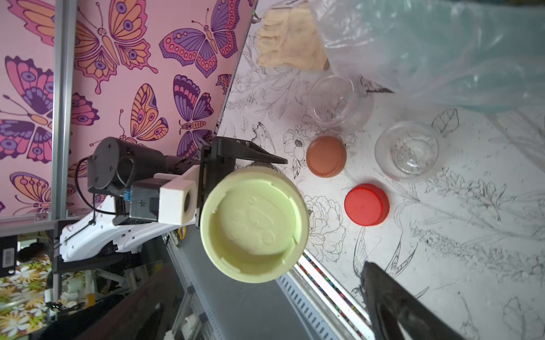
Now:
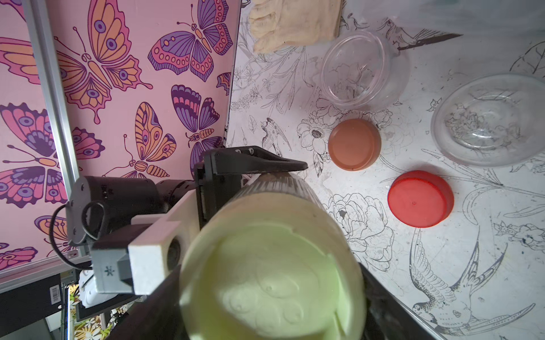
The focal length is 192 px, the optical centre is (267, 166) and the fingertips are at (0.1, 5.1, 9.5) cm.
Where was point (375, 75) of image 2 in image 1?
[346, 106]
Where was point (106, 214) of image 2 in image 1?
[134, 167]
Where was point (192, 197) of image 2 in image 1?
[197, 169]
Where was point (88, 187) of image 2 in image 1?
[116, 146]
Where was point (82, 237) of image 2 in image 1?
[105, 184]
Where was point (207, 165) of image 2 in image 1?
[214, 147]
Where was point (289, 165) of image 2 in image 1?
[275, 158]
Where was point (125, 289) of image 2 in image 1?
[152, 217]
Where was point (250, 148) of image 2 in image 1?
[246, 141]
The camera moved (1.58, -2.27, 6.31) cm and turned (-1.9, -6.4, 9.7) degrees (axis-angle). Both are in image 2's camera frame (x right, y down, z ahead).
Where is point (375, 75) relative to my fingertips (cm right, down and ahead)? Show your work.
In image 1: (346, 106)
Lens distortion: small
Corrected for the turn = (346, 106) rotated by (1.9, 6.4, -9.7) degrees = (361, 80)
Shift in x = 361 - 375 = -14 px
Pixels from centre = 361 - 267 = 94 px
Depth = (focal length * move right - pixels from centre * move ahead) / shift = (192 * 1.58 - 94 * 6.31) / (-14) = (303.36 - 593.14) / (-14) = -289.78 / (-14) = 20.7 cm
Right of the camera: about 11.7 cm
Down from the camera: about -9.2 cm
Offset = (right, down, depth) - fingertips = (11.7, -9.2, 20.7) - (0.1, 5.1, 9.5) = (11.6, -14.3, 11.2) cm
Would closing now pinch that exact spot? no
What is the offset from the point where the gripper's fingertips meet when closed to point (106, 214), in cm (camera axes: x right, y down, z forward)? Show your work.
In image 1: (134, 167)
Lens distortion: small
Corrected for the turn = (134, 167) rotated by (1.9, 6.4, -9.7) degrees = (165, 180)
Shift in x = 165 - 106 = 59 px
Pixels from centre = 165 - 267 = -102 px
Depth = (focal length * move right - pixels from centre * move ahead) / shift = (192 * 1.58 - (-102) * 6.31) / 59 = (303.36 - (-643.62)) / 59 = 946.98 / 59 = 16.1 cm
Right of the camera: about -13.6 cm
Down from the camera: about 3.7 cm
Offset = (right, down, depth) - fingertips = (-13.6, 3.7, 16.1) - (0.1, 5.1, 9.5) = (-13.7, -1.4, 6.6) cm
Would closing now pinch that exact spot? no
